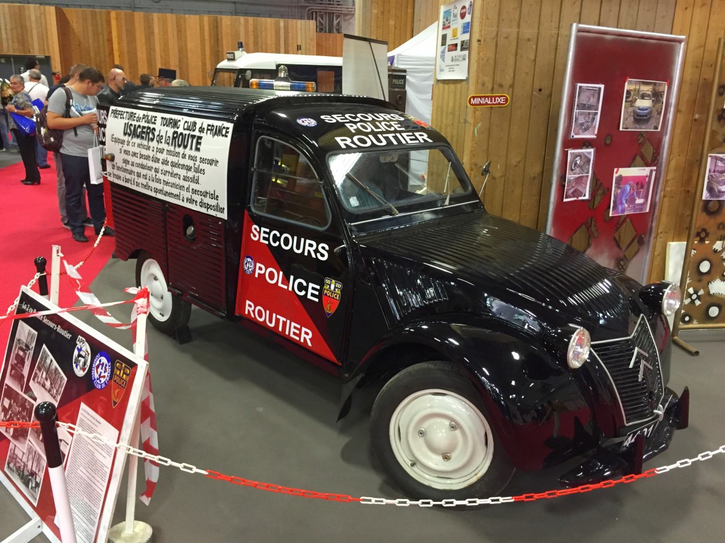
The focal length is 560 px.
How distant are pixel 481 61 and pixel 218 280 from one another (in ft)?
8.12

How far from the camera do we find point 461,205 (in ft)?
11.5

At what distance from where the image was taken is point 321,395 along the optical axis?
362cm

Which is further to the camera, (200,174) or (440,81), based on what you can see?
(440,81)

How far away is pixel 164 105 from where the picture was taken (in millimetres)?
3920

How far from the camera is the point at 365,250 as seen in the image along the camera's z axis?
9.48 feet

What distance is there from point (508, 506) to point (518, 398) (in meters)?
0.73

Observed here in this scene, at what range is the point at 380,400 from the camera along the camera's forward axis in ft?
8.93

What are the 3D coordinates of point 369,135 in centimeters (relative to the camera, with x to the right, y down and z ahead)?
(4, -79, 326)

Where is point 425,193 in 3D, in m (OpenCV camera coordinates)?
(0.39, -0.49, 3.51)

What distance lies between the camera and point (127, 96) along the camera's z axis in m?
4.29

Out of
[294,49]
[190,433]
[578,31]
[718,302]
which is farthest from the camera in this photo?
[294,49]

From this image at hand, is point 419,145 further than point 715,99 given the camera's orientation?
No

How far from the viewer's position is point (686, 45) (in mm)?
4496

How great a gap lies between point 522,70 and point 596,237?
1480 mm

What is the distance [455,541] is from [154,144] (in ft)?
10.2

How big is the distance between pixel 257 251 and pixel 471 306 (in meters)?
1.42

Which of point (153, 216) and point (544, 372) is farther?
point (153, 216)

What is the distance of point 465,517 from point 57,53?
16166mm

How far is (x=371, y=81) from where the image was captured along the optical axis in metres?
6.02

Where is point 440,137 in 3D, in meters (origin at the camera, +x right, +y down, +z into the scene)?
(0.51, -0.87, 3.67)

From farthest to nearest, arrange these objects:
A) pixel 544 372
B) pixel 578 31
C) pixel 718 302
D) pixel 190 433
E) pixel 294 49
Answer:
pixel 294 49
pixel 718 302
pixel 578 31
pixel 190 433
pixel 544 372

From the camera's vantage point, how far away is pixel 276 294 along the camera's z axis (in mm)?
3326
